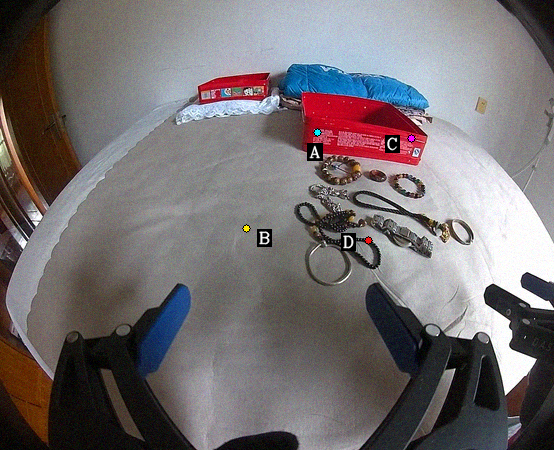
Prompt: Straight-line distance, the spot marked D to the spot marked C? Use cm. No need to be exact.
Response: 25

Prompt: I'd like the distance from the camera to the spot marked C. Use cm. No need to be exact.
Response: 32

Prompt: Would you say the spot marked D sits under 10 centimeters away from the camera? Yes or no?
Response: no

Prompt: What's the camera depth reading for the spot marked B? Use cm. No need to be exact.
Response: 25

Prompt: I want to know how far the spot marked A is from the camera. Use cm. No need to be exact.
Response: 34

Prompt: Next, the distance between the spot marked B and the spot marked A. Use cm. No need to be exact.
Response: 22

